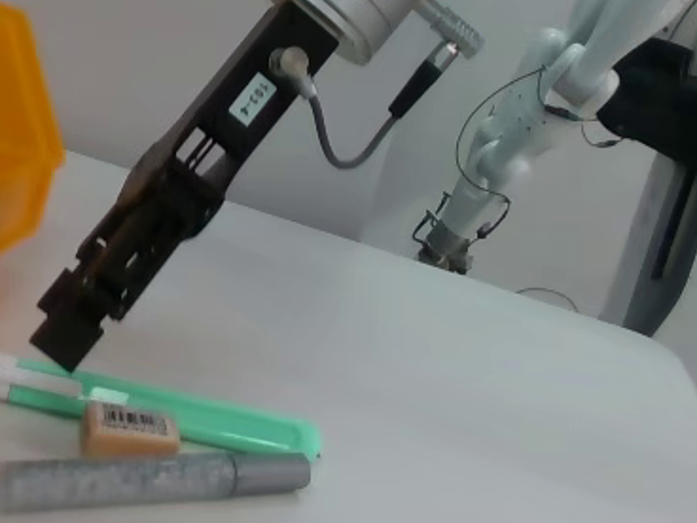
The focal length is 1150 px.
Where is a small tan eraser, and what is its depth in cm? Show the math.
Position in the image: (116, 431)
Endpoints: (82, 430), (177, 430)
Span in pixels = 177 - 82 = 95 px
Actual span ~ 3.4 cm
Distance from the camera = focal length * actual span / span in pixels = 1150 * 3.4 / 95 = 41.2 cm
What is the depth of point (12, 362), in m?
0.428
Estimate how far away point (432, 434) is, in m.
0.494
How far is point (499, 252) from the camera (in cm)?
257.9
